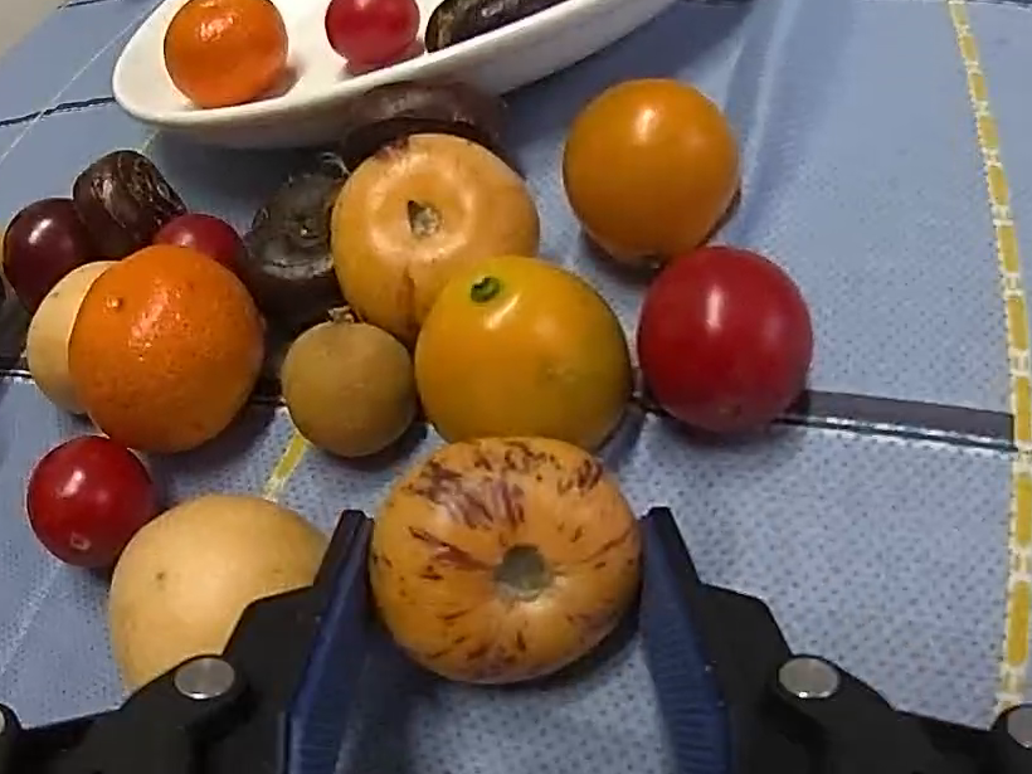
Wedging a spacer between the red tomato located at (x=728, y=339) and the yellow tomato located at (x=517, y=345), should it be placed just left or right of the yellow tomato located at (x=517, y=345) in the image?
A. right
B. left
A. right
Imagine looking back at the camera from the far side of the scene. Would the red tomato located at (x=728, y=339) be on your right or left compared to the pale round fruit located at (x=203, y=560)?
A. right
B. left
B. left
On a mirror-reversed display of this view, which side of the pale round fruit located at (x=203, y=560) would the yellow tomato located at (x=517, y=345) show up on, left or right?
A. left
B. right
A. left
